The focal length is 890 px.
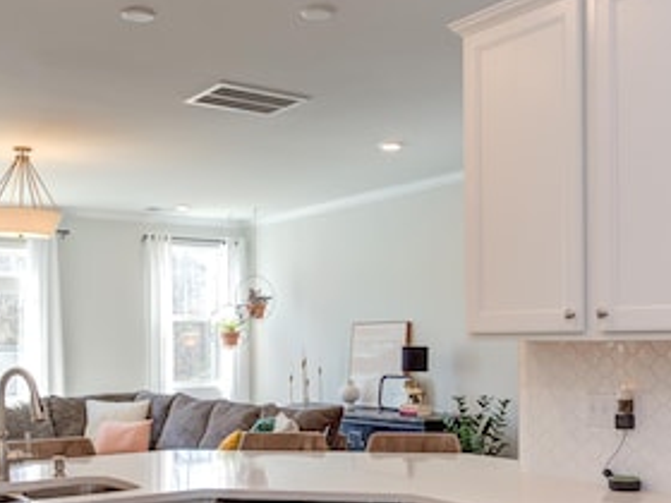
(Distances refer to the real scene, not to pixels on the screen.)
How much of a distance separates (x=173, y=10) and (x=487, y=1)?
116 cm

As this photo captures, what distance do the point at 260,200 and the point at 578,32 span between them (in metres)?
5.35

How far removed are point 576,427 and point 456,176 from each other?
3.98 metres

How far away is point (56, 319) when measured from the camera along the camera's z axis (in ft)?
25.6

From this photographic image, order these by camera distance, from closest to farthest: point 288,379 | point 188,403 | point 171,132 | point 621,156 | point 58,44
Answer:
point 621,156 < point 58,44 < point 171,132 < point 188,403 < point 288,379

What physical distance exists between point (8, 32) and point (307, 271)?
197 inches

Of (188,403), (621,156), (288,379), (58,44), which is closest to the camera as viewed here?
(621,156)

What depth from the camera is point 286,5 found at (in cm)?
339

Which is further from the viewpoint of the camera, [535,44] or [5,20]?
[5,20]

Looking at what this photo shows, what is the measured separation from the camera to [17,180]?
22.3 feet

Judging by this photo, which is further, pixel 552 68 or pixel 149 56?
pixel 149 56

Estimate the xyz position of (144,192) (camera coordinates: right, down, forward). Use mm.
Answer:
(-1566, -469, 7384)

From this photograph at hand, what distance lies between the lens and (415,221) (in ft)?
23.7

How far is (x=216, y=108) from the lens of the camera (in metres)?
4.79

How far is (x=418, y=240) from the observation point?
7176 mm

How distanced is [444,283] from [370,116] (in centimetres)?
222

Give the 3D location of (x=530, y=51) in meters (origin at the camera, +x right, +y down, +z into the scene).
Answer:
(0.58, -0.59, 2.78)

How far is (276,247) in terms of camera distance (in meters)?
8.85

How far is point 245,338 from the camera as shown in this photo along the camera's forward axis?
29.7 feet

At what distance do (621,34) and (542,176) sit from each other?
0.43 m

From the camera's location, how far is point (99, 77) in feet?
13.8

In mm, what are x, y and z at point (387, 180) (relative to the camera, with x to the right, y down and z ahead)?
(394, -532, 7054)

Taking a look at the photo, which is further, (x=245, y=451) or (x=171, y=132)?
(x=171, y=132)
